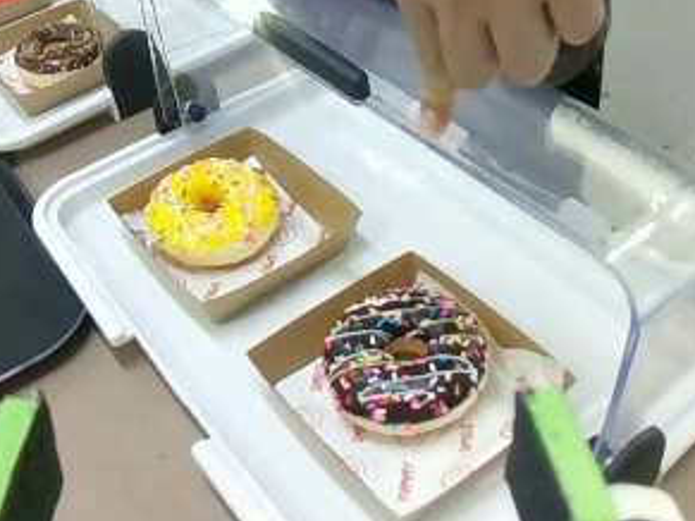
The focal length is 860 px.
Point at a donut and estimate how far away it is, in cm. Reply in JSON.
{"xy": [404, 354], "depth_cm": 46.4}
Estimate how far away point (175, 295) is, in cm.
57.3
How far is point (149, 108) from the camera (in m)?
0.768
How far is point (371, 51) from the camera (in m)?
0.470
